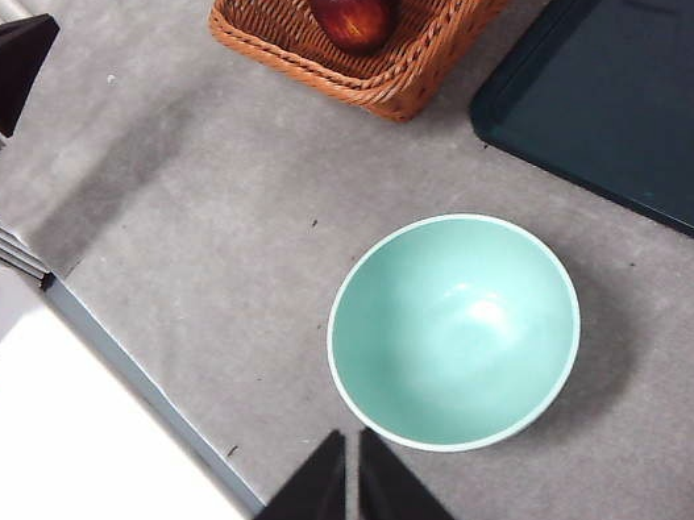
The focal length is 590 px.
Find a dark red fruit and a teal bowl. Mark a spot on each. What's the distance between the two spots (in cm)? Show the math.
Dark red fruit: at (352, 16), depth: about 39.7 cm
Teal bowl: at (453, 332), depth: about 33.6 cm
Gap in the image plane: about 21.6 cm
Depth gap = 39.7 - 33.6 = 6.1 cm
Total distance = sqrt(gap in the image plane^2 + depth gap^2) = sqrt(21.6^2 + 6.1^2) = 22.4 cm
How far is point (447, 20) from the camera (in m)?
0.347
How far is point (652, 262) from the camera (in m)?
0.312
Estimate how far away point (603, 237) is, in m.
0.326
